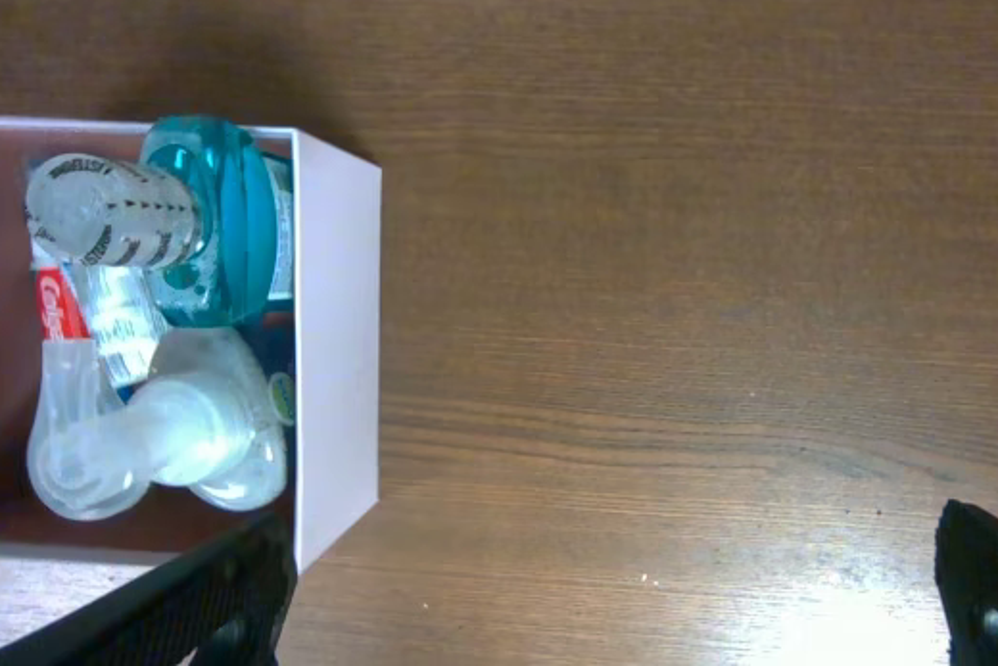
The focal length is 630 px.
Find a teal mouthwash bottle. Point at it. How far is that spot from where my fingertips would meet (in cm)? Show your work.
Where the fingertips would meet: pixel (590, 547), depth ≈ 9.5 cm
Teal mouthwash bottle: pixel (185, 215), depth ≈ 20.4 cm
Ahead = object depth - fingertip depth = 20.4 - 9.5 = 10.9 cm
Right of the fingertips ≈ -13.4 cm
Down from the fingertips ≈ -6.9 cm
Total distance = √(ahead² + right² + down²) = √(10.9² + (-13.4)² + (-6.9)²) = 18.6 cm
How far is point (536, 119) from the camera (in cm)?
34.1
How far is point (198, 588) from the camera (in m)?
0.073
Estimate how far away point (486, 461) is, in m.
0.355
